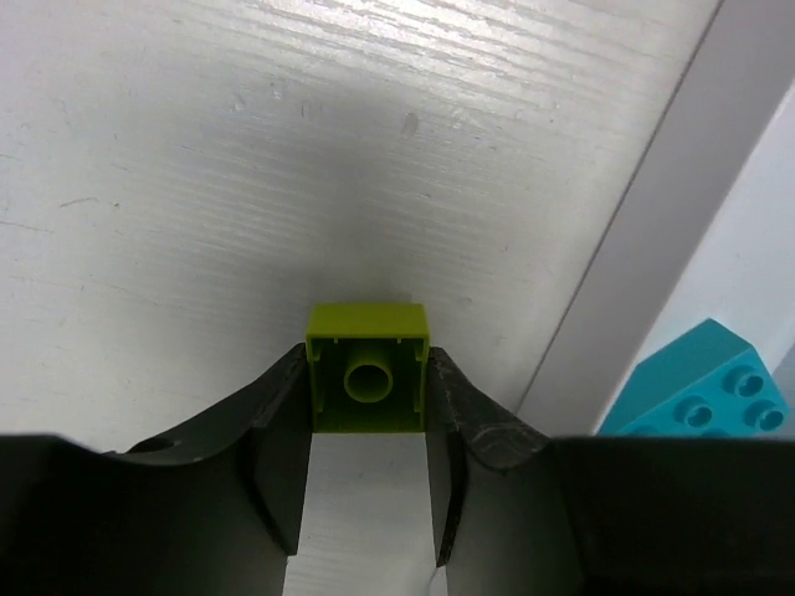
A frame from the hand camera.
Q1. how far sideways is the cyan brick seen at column 707, row 385 from the tool tip
Roughly is fine.
A1. Right by 10 cm.

Q2. Robot, how far are your fingertips from the small lime brick seen at column 367, row 325? Roughly is fine.
A2. 2 cm.

